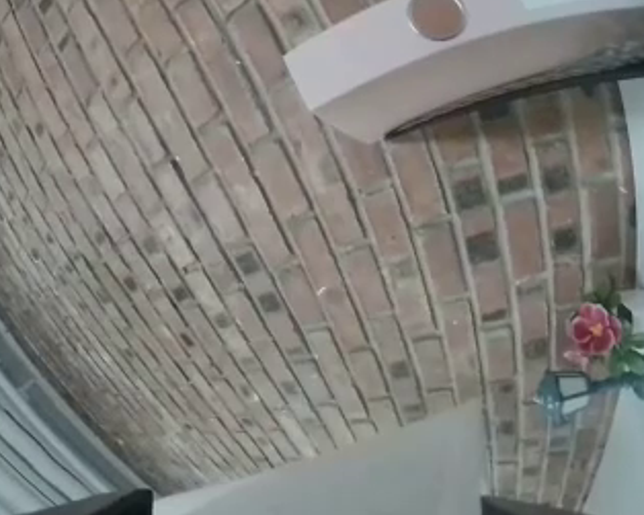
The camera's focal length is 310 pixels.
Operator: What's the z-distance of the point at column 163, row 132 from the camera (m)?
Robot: 0.47 meters
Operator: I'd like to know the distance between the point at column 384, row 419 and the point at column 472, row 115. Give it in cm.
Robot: 54 centimeters
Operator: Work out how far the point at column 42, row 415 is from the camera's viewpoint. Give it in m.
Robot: 0.95 meters
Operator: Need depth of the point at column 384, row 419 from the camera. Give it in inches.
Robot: 22 inches
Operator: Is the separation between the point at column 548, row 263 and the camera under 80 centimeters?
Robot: yes
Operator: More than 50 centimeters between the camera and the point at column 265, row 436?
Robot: yes
